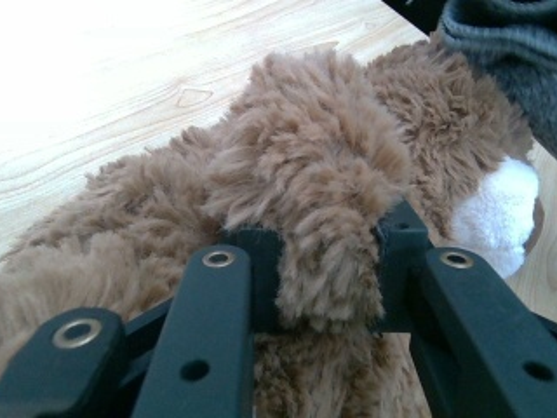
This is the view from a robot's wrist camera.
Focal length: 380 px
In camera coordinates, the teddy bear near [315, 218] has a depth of 84 millimeters.
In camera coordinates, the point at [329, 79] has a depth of 101 millimeters.
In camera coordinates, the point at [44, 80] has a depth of 234 millimeters.
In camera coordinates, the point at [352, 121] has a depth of 94 millimeters.
